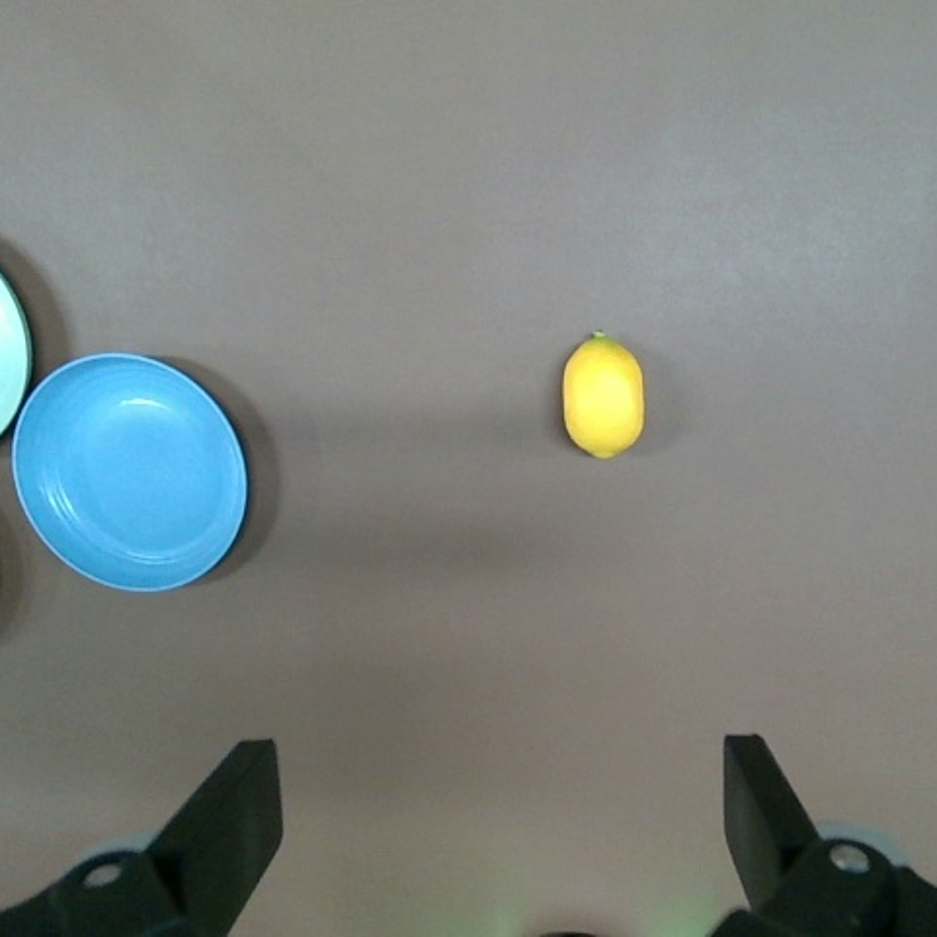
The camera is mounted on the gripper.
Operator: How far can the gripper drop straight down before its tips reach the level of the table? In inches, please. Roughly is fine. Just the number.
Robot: 18
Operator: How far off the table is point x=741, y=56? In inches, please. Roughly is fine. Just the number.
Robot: 0
